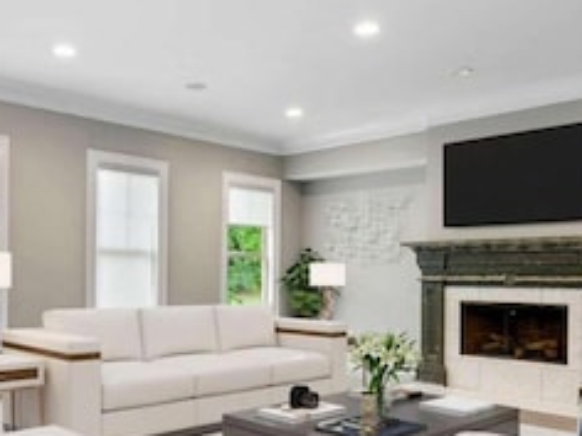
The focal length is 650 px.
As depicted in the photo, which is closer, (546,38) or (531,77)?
(546,38)

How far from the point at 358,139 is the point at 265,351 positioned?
3410 millimetres

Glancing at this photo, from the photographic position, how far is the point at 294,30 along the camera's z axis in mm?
4897

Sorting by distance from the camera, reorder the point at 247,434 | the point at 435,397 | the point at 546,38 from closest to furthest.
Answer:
1. the point at 247,434
2. the point at 435,397
3. the point at 546,38

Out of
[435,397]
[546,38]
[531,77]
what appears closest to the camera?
[435,397]

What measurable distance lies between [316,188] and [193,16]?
184 inches

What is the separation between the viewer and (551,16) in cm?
471

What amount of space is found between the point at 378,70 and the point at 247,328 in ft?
8.25

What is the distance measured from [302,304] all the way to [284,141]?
2.15 m

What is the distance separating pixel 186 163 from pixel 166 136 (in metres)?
0.40

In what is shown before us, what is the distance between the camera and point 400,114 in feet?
24.4

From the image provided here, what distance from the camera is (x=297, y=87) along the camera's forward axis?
635 cm

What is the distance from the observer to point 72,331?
4520mm

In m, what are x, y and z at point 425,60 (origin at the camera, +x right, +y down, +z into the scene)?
(1.05, -1.26, 5.61)

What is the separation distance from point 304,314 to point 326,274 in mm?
1292

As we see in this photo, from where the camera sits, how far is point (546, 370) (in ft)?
20.0

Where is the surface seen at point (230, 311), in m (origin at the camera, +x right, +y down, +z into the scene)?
(-0.56, 0.85, 5.62)

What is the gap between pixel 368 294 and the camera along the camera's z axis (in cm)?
841

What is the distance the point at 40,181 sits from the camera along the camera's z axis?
613 cm

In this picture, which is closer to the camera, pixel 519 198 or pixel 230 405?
pixel 230 405

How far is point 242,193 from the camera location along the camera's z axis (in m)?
8.34

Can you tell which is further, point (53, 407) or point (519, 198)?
point (519, 198)

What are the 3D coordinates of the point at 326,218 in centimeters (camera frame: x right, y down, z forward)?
(42, 4, 889)
